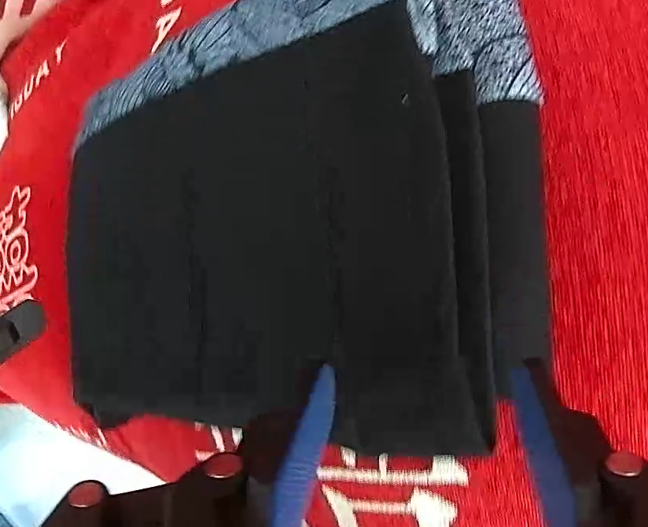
Query: How much farther away does the surface at (79, 103) sit than the surface at (112, 351)? Reply in plain English.
Result: Behind the surface at (112, 351), at a greater camera distance, sits the surface at (79, 103), by 6.7 in.
Query: Quick one: the surface at (275, 189) or the surface at (564, 489), which is farther out from the camera? Reply in plain English.
Result: Looking at the surface at (564, 489) and the surface at (275, 189), the one further back is the surface at (275, 189).
Query: Tell me how far into the scene the surface at (631, 352) sits, measured from the camera. Reply in plain English.
Result: The surface at (631, 352) has a depth from the camera of 6.4 in.
Query: What's the distance from my viewpoint to the surface at (472, 311)? Reply in plain English.
Result: Relative to the camera, the surface at (472, 311) sits at a depth of 5.6 in.
Query: If I'm looking through this camera, how far away is the surface at (402, 280)? Reply in plain English.
Result: The photo places the surface at (402, 280) at a depth of 5.8 in.
Query: Straight-line distance, the surface at (564, 489) to the surface at (472, 311)? Reply in plain English.
Result: The direct distance between the surface at (564, 489) and the surface at (472, 311) works out to 3.0 in.
